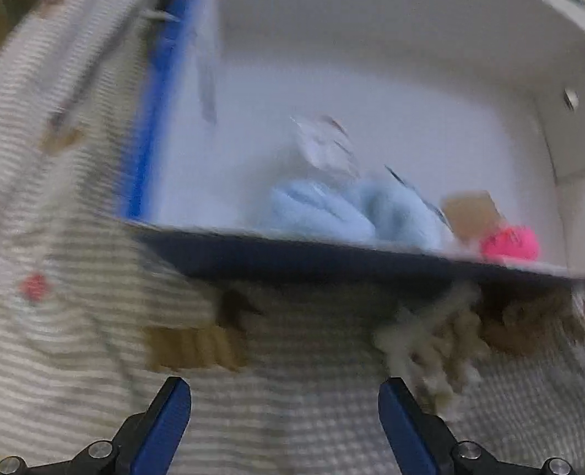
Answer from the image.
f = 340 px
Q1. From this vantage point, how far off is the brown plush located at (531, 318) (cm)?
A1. 20.5

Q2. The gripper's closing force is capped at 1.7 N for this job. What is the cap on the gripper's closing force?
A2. 1.7 N

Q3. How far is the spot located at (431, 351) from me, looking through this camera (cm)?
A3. 17.1

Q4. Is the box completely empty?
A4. No, there are several items in it.

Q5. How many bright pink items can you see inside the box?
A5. There is one bright pink item in the box.

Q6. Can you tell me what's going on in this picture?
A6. A blurry view from above shows an open box with a pale interior holding a few soft-looking items, resting on rumpled patterned fabric with other small objects around it and dark gripper fingers at the bottom edge.

